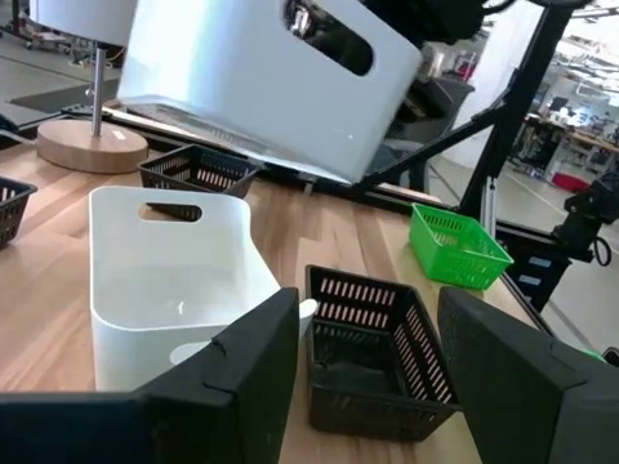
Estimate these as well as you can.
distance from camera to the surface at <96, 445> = 0.036 m.
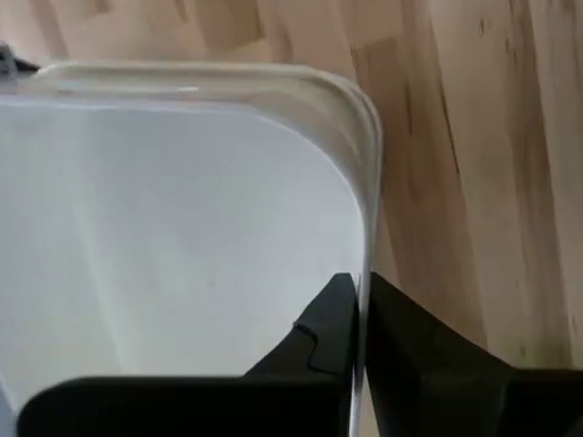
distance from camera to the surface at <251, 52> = 0.230 m.
